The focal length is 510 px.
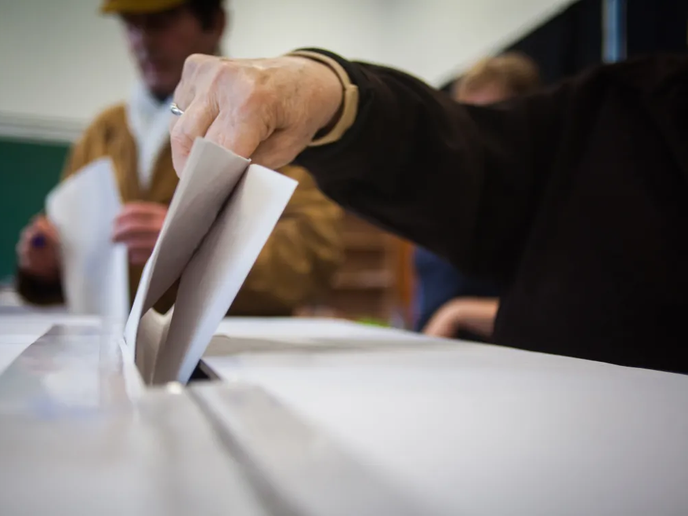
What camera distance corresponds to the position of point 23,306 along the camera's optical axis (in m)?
1.18

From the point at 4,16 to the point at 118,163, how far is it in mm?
2173

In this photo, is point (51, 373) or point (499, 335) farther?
point (499, 335)

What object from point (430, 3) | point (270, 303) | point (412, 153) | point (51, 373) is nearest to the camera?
point (51, 373)

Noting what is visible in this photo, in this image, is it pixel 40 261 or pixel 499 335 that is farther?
pixel 40 261

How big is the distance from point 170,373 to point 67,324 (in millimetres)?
307

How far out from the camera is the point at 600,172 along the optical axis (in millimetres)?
609

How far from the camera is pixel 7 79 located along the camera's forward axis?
2587 mm

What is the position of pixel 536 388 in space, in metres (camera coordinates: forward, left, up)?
(0.25, -0.09, -0.06)

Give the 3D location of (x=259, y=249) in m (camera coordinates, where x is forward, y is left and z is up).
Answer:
(0.24, 0.04, 0.00)

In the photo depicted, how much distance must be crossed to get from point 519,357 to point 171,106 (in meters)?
0.33

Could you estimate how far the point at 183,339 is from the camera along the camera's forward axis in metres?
0.27

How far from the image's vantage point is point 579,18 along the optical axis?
6.85 ft

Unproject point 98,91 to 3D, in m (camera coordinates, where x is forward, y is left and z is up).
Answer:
(2.75, 1.33, 0.90)

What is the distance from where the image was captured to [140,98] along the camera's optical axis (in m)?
1.09

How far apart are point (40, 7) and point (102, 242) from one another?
2.51 m

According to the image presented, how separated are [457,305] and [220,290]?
999 mm

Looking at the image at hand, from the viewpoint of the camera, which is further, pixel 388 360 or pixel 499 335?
pixel 499 335

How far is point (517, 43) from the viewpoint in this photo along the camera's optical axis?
2437mm

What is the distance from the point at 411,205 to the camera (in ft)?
1.91

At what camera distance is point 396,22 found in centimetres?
306

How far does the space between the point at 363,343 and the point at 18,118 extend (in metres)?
2.88

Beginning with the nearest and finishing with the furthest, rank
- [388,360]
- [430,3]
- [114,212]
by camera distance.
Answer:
[388,360] → [114,212] → [430,3]
